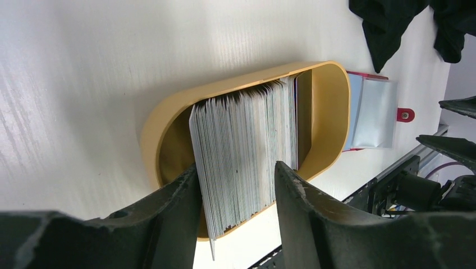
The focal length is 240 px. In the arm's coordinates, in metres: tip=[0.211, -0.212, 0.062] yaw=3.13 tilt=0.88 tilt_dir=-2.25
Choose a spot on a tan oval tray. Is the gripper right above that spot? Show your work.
Tan oval tray: at (175, 147)
Going straight down, the gripper lands at: (233, 162)
Offset right in the image ≈ -0.020 m
Offset up in the image ≈ 0.004 m
Image right, in the arm's axes = (cos(yaw), sin(yaw)) = (cos(3.13), sin(3.13)) = (-1.000, 0.012)
Image up, in the arm's axes = (-sin(yaw), cos(yaw)) = (-0.012, -1.000)
Move = offset right · image right + offset up · image up = -0.020 · (-1.000, 0.012) + 0.004 · (-0.012, -1.000) = (0.020, -0.004) m
New position = tip + move = (0.211, -0.212) + (0.020, -0.004) = (0.231, -0.216) m
Distance to move = √(0.020² + (-0.004)²) = 0.02040 m
Lined up (within 0.02 m)? 0.02040 ≥ 0.02, so no
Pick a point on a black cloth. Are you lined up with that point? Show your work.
Black cloth: at (387, 15)
Going straight down, the gripper lands at: (233, 162)
Offset right in the image ≈ 0.243 m
Offset up in the image ≈ 0.125 m
Image right, in the arm's axes = (cos(yaw), sin(yaw)) = (cos(3.13), sin(3.13)) = (-1.000, 0.012)
Image up, in the arm's axes = (-sin(yaw), cos(yaw)) = (-0.012, -1.000)
Move = offset right · image right + offset up · image up = 0.243 · (-1.000, 0.012) + 0.125 · (-0.012, -1.000) = (-0.244, -0.122) m
New position = tip + move = (0.211, -0.212) + (-0.244, -0.122) = (-0.033, -0.334) m
Distance to move = √((-0.244)² + (-0.122)²) = 0.273 m
Lined up (within 0.02 m)? 0.273 ≥ 0.02, so no
